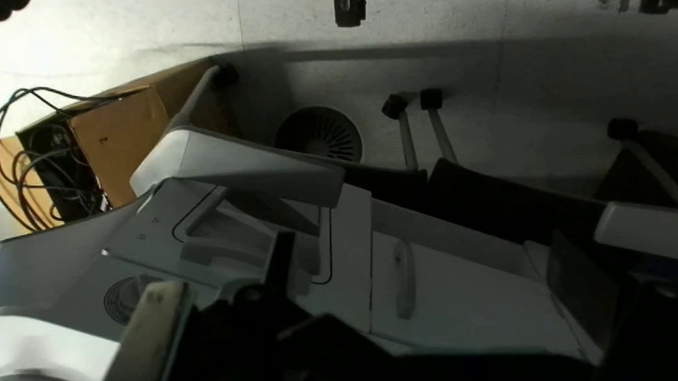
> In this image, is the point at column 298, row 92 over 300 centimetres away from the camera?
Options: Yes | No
No
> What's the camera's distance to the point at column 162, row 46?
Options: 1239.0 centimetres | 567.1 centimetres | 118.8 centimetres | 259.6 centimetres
118.8 centimetres
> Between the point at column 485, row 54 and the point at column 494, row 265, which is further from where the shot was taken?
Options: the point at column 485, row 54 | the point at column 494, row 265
the point at column 485, row 54
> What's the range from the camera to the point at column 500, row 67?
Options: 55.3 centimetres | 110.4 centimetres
110.4 centimetres
